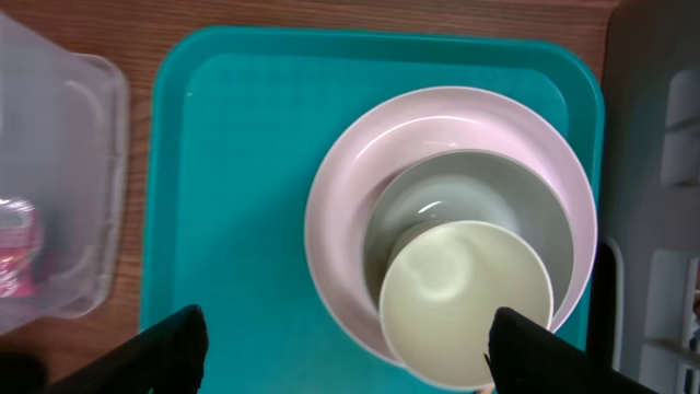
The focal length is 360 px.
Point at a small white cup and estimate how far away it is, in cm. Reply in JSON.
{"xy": [467, 269], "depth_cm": 24.0}
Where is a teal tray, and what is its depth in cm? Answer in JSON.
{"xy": [264, 92], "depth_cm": 25.2}
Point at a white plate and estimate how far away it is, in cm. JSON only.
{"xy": [433, 120], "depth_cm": 23.4}
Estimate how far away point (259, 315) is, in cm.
25.5
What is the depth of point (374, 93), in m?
0.247
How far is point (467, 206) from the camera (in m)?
0.237
